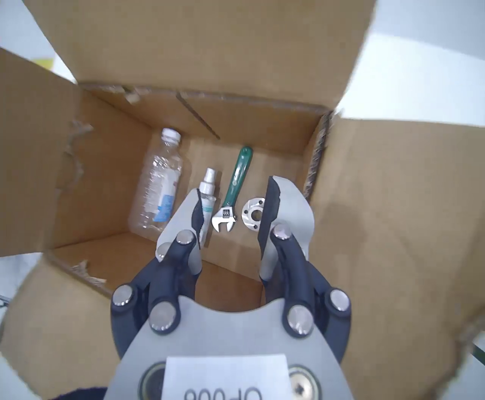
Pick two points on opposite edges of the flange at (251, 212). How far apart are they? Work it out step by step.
True span ≈ 5.2 cm
Edges: (248, 228), (255, 197)
Span in pixels = √((255 - 248)² + (228 - 197)²) = 32 px
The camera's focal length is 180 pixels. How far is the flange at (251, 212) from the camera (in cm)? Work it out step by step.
Distance = focal length × true span / span in pixels = 180 × 5.2 / 32 = 29.2 cm
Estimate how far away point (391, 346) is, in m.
0.103
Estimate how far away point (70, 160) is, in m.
0.237
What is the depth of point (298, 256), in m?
0.077
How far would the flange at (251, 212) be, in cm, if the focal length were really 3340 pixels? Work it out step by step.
Distance = focal length × true span / span in pixels = 3340 × 5.2 / 32 = 542.8 cm
